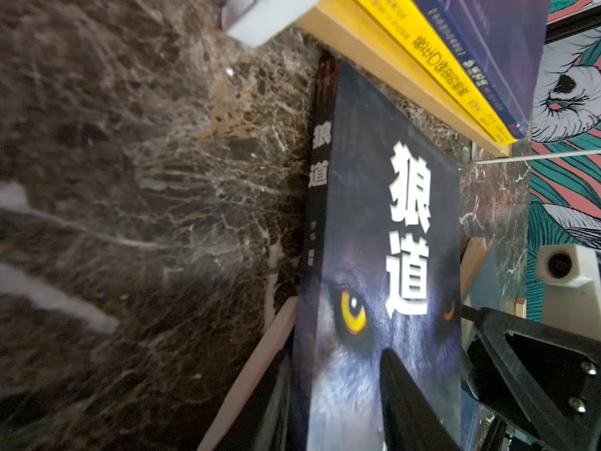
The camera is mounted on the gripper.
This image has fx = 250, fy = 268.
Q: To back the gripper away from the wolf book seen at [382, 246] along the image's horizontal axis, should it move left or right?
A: left
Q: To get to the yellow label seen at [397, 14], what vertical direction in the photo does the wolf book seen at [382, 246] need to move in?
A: up
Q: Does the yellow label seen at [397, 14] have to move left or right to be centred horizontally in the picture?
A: left
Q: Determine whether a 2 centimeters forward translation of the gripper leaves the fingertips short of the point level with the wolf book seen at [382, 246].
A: Yes.
